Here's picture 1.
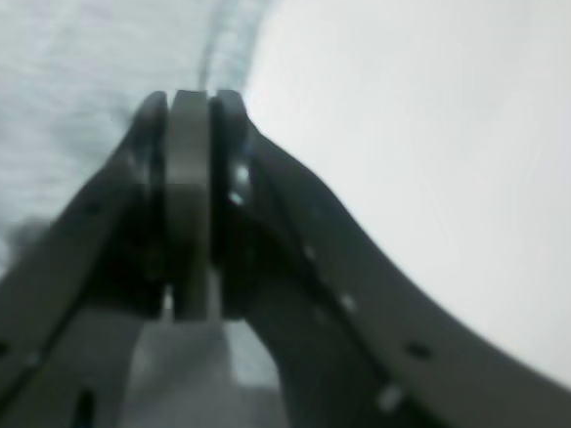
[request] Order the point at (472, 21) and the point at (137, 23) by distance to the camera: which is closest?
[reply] The point at (137, 23)
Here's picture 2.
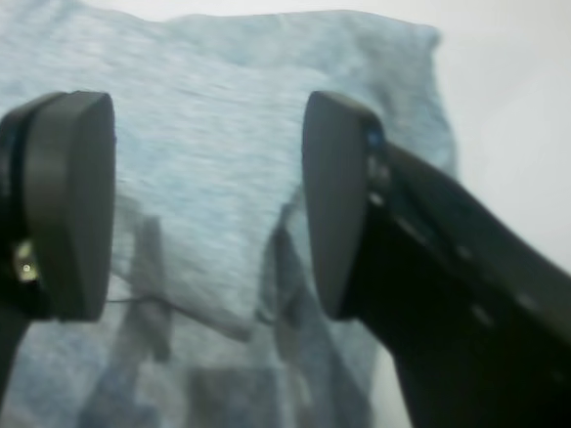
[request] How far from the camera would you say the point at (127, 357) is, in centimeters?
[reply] ~23.1 cm
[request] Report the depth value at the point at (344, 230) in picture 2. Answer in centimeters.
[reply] ~9.5 cm
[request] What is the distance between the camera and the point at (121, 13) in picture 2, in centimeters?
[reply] ~23.2 cm
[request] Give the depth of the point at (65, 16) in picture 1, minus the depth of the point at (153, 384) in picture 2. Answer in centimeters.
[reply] -6.2 cm
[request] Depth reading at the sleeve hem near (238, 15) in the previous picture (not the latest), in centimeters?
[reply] ~18.3 cm
